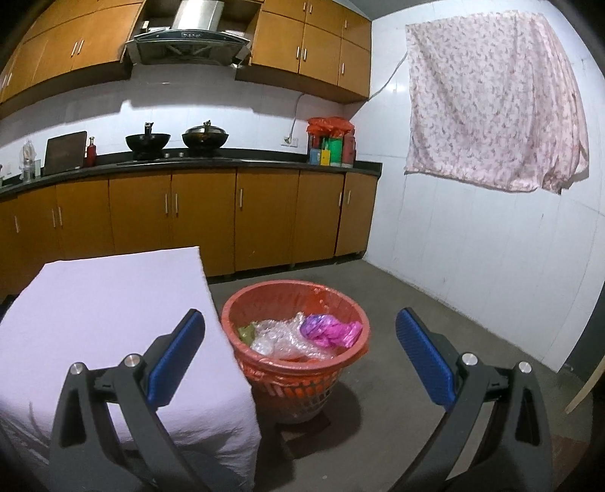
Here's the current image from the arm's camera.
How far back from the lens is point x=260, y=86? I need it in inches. 63.3
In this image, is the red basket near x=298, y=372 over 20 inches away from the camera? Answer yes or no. no
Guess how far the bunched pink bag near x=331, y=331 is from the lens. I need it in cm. 41.3
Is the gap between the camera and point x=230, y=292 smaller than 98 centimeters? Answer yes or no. no
